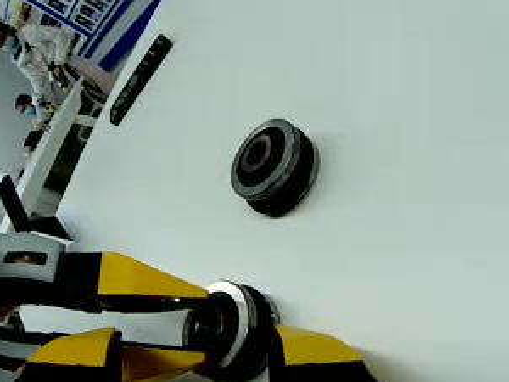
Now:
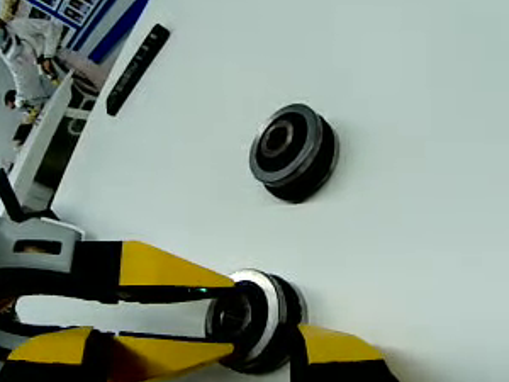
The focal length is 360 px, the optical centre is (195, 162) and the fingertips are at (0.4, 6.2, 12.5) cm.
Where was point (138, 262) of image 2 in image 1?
[115, 272]
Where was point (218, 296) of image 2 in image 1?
[193, 306]
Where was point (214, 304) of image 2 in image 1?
[190, 314]
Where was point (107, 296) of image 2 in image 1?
[90, 305]
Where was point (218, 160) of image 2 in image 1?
[204, 173]
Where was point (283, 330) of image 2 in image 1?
[253, 339]
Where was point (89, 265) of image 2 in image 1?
[70, 275]
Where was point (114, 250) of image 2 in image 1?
[94, 261]
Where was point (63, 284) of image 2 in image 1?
[48, 293]
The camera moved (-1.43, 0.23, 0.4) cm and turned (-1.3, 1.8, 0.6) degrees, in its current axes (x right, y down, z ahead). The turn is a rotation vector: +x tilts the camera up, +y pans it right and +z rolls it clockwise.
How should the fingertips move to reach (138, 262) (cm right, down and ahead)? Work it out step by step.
In image 1: (115, 272)
Lens distortion: small
Without the rotation = (115, 272) rotated by (1.3, -1.8, -0.6) degrees = (105, 265)
Disparity in x = 105 - 138 = -33 px
Pixels from centre = 105 - 195 = -90 px
Depth = (focal length * move right - pixels from centre * move ahead) / disparity = (360 * (-1.43) - (-90) * 0.4) / (-33) = (-514.8 - (-36)) / (-33) = -478.8 / (-33) = 14.5 cm
Right of the camera: about -2.4 cm
Down from the camera: about 4.2 cm
Offset = (right, down, depth) - fingertips = (-2.4, 4.2, 14.5) - (0.4, 6.2, 12.5) = (-2.8, -2.0, 2.0) cm
Between the fingers? no
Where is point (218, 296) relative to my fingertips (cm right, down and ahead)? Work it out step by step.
In image 1: (193, 306)
Lens distortion: small
Without the rotation = (193, 306) rotated by (1.3, -1.8, -0.6) degrees = (183, 297)
Disparity in x = 183 - 218 = -35 px
Pixels from centre = 183 - 195 = -12 px
Depth = (focal length * move right - pixels from centre * move ahead) / disparity = (360 * (-1.43) - (-12) * 0.4) / (-35) = (-514.8 - (-4.8)) / (-35) = -510 / (-35) = 14.6 cm
Right of the camera: about 1.0 cm
Down from the camera: about 5.7 cm
Offset = (right, down, depth) - fingertips = (1.0, 5.7, 14.6) - (0.4, 6.2, 12.5) = (0.6, -0.5, 2.1) cm
Between the fingers? no
